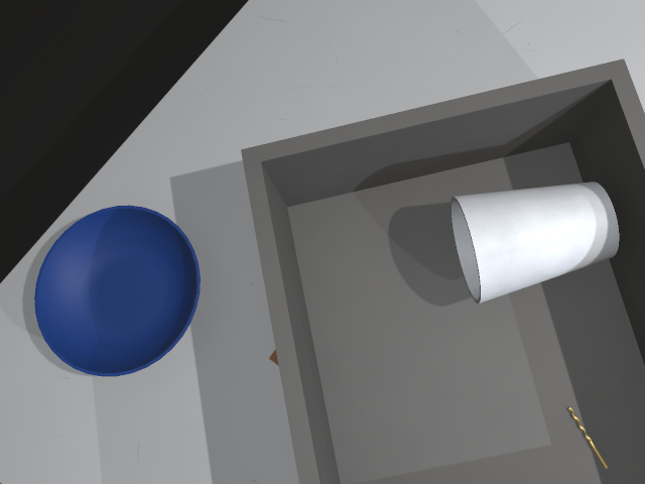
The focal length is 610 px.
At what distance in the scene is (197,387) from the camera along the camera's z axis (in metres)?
0.56

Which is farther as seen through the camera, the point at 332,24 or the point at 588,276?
the point at 332,24

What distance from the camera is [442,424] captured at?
1.713 ft

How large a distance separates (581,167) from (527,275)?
0.14 meters

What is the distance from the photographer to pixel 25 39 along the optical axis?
1633mm

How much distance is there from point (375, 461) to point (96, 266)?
12.65 inches

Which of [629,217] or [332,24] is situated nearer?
[629,217]

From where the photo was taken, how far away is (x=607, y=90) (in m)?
0.47

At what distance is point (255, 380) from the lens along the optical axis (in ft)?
1.82

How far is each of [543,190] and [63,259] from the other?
0.44 metres

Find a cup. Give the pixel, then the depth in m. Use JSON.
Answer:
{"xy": [531, 235], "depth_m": 0.468}

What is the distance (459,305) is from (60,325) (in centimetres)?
36.8

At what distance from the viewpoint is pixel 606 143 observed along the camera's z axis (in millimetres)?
492

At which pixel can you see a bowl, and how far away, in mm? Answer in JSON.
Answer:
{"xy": [117, 290], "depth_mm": 589}

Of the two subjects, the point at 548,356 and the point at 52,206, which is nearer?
the point at 548,356

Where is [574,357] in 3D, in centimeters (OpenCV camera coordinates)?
(21.6, 9.9, 52.3)

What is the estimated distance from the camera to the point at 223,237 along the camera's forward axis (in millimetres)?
594

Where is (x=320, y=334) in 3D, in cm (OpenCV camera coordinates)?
(-0.1, 8.4, 55.4)

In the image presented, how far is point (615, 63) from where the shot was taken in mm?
461
